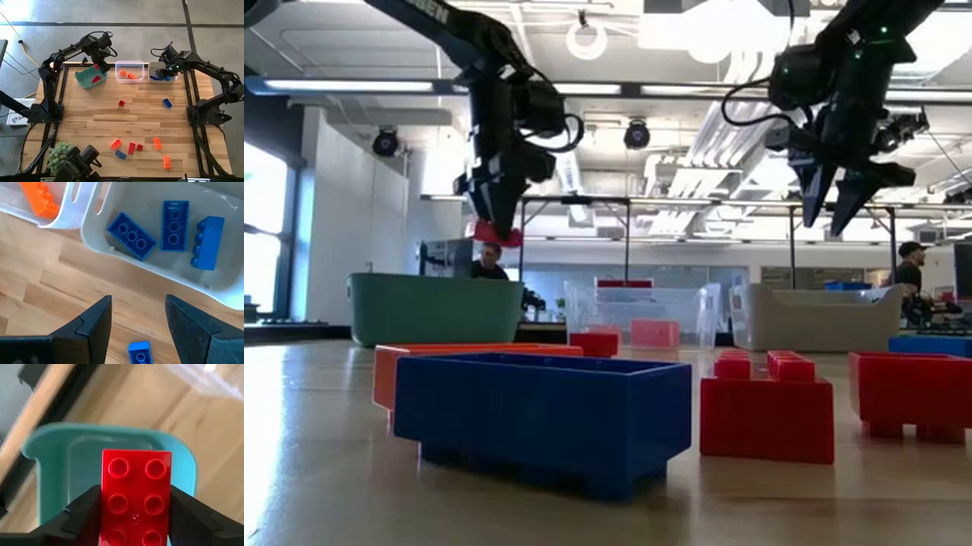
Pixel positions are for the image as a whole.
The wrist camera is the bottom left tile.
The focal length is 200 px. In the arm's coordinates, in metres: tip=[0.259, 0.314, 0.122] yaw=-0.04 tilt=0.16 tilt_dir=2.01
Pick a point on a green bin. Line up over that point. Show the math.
Green bin: at (55, 464)
Where the gripper would land: (133, 495)
Error right in the picture ≈ -0.089 m
Error up in the picture ≈ -0.012 m, ignoring height (the point only appears above the landing spot because of the viewpoint)
Picture right, in the arm's axes = (cos(yaw), sin(yaw)) = (cos(-0.04), sin(-0.04)) = (0.999, -0.040)
Picture up, in the arm's axes = (-sin(yaw), cos(yaw)) = (0.040, 0.999)
Move = error right × picture right + error up × picture up = -0.089 × (0.999, -0.040) + (-0.012) × (0.040, 0.999) = (-0.089, -0.008) m
Target = tip + move = (0.259, 0.314) + (-0.089, -0.008) = (0.170, 0.306) m
Length of the move = √((-0.089)² + (-0.008)²) = 0.089 m
Lined up to begin with (within 0.02 m)? 0.089 ≥ 0.02, so no
